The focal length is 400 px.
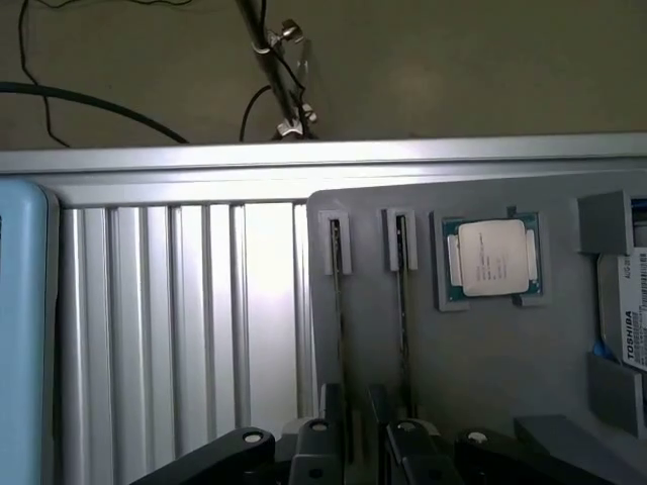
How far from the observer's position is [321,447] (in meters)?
0.091

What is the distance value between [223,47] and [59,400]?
109.7cm

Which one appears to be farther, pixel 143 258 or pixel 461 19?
pixel 461 19

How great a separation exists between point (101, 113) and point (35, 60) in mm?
248

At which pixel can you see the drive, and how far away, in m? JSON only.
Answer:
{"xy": [627, 302], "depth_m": 0.206}

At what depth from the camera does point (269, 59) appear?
0.441 meters

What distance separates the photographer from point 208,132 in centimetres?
111.4

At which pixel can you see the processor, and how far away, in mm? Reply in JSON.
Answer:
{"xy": [491, 255], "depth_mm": 224}

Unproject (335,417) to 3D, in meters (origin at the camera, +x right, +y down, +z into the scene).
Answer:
(0.003, 0.046, 0.108)

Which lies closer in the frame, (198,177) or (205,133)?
(198,177)

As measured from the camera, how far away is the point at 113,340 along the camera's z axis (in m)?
0.251

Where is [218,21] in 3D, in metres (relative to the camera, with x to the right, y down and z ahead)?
(-0.295, -0.640, 1.119)

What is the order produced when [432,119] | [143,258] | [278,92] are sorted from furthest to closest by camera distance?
[432,119], [278,92], [143,258]

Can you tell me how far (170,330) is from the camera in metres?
0.250

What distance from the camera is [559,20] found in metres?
1.109

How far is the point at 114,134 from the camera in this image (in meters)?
1.119

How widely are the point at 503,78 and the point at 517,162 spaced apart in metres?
1.031

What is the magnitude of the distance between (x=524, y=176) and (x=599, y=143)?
49 millimetres

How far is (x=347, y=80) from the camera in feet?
3.632
